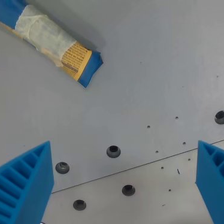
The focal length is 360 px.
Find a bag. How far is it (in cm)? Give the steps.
Pixel: (43, 36)
Edge pixels: (28, 42), (47, 16)
Size in pixels = sqrt((47 - 28)^2 + (42 - 16)^2) = 32 px
Real size: about 3.3 cm
Depth = focal length * real size / size in pixels = 360 * 3.3 / 32 = 37.1 cm
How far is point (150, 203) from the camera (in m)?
0.49
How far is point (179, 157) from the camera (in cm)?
46.5
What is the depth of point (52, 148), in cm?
45.7
